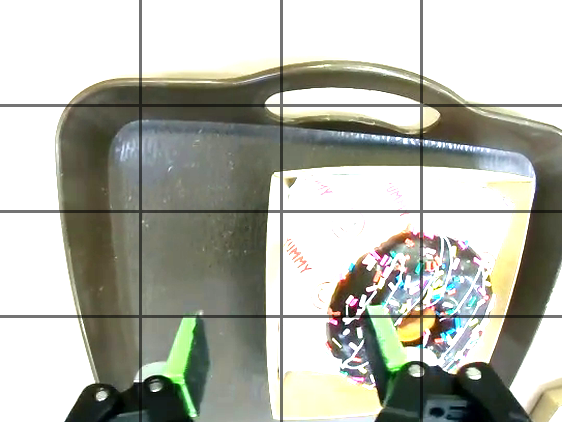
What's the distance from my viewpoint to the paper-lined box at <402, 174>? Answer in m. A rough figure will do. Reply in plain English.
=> Seen from the camera, the paper-lined box at <402, 174> lies at a depth of 0.18 meters.
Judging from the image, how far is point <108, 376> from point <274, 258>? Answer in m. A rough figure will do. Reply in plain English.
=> The distance separating point <108, 376> and point <274, 258> is roughly 0.16 meters.
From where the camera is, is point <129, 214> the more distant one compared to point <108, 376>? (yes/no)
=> no
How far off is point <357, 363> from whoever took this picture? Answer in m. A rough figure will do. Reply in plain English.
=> From the viewpoint of this photo, point <357, 363> is 0.18 meters away.
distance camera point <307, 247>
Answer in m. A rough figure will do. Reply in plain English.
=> The z-distance from the camera to point <307, 247> is 0.19 meters.
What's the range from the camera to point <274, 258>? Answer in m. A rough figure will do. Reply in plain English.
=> Point <274, 258> lies at roughly 0.19 meters from the camera.
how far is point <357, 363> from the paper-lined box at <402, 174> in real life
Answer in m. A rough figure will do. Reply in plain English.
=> The 3D distance between the paper-lined box at <402, 174> and point <357, 363> comes to 0.10 meters.
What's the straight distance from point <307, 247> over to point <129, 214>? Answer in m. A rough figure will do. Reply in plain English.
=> The distance from point <307, 247> to point <129, 214> is 0.10 meters.
